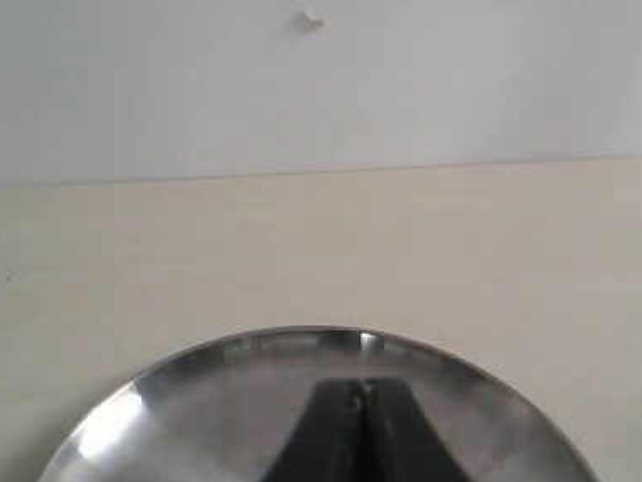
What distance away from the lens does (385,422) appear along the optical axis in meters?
0.100

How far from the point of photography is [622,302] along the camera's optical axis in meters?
0.542

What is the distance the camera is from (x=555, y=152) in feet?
2.313

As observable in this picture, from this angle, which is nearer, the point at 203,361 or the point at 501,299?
the point at 203,361

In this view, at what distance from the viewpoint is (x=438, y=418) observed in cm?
43.6

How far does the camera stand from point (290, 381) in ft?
1.478

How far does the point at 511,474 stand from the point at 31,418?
241mm

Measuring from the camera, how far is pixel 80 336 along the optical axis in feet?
1.586

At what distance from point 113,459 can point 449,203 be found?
335mm

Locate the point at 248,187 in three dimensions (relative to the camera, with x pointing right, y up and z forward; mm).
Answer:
(-55, 41, 637)

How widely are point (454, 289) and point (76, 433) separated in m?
0.255

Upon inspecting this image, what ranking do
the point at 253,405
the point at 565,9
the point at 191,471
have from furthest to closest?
the point at 565,9 > the point at 253,405 > the point at 191,471

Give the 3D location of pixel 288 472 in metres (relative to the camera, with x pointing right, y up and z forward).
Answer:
(-0.003, -0.025, 0.089)

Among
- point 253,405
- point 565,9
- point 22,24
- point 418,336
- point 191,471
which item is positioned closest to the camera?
point 191,471

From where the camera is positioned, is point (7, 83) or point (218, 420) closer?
point (218, 420)

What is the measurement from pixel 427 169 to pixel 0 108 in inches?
12.80

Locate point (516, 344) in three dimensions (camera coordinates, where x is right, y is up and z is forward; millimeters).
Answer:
(118, -63, 500)

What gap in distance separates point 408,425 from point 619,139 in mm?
670

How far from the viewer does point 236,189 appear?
63.3 cm

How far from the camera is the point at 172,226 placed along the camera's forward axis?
0.585 metres

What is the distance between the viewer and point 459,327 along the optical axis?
0.510 meters

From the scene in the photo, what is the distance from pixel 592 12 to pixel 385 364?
0.346 m

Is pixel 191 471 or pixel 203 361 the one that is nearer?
pixel 191 471
